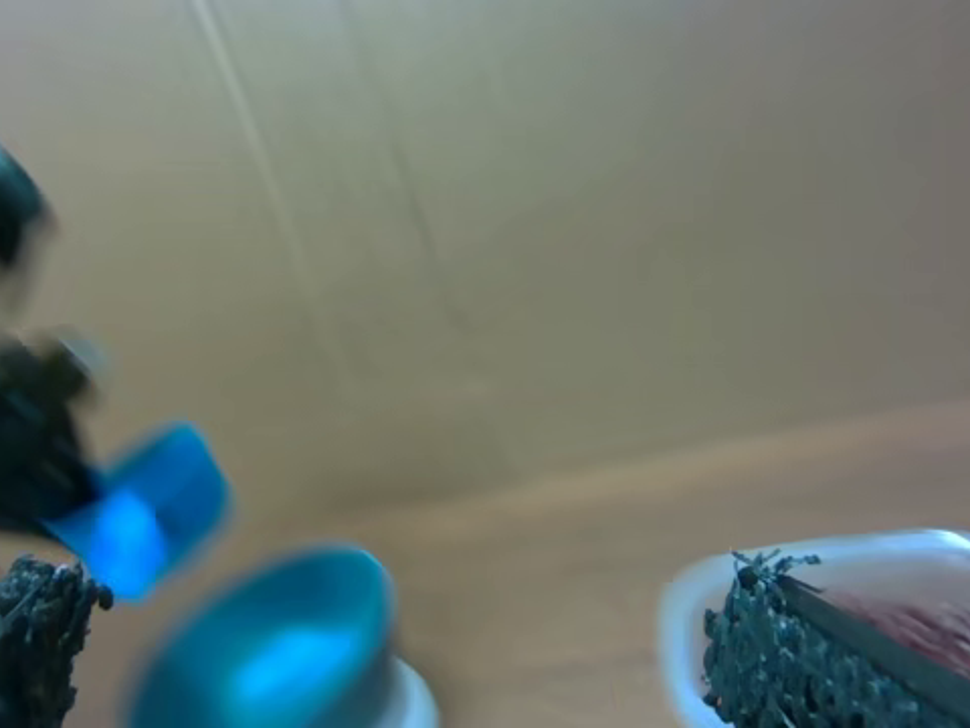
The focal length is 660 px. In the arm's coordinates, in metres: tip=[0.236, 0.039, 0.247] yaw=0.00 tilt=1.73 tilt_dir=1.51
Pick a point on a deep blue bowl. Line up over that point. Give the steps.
Deep blue bowl: pixel (277, 660)
Going straight down, the gripper lands: below the image
Offset right in the image ≈ -0.180 m
Offset up in the image ≈ 0.307 m
Image right, in the arm's axes = (cos(yaw), sin(yaw)) = (cos(0.00), sin(0.00)) = (1.000, 0.000)
Image up, in the arm's axes = (-sin(yaw), cos(yaw)) = (0.000, 1.000)
Move = offset right × image right + offset up × image up = -0.180 × (1.000, 0.000) + 0.307 × (0.000, 1.000) = (-0.180, 0.307) m
New position = tip + move = (0.236, 0.039) + (-0.180, 0.307) = (0.056, 0.346) m
Distance to move = √((-0.180)² + 0.307²) = 0.356 m
Lined up already (within 0.02 m)? 0.356 ≥ 0.02, so no
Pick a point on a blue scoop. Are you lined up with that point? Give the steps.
Blue scoop: pixel (134, 534)
Going straight down, the gripper lands: below the image
Offset right in the image ≈ -0.169 m
Offset up in the image ≈ 0.213 m
Image right, in the arm's axes = (cos(yaw), sin(yaw)) = (cos(0.00), sin(0.00)) = (1.000, 0.000)
Image up, in the arm's axes = (-sin(yaw), cos(yaw)) = (0.000, 1.000)
Move = offset right × image right + offset up × image up = -0.169 × (1.000, 0.000) + 0.213 × (0.000, 1.000) = (-0.169, 0.213) m
New position = tip + move = (0.236, 0.039) + (-0.169, 0.213) = (0.067, 0.252) m
Distance to move = √((-0.169)² + 0.213²) = 0.272 m
Lined up (within 0.02 m)? 0.272 ≥ 0.02, so no
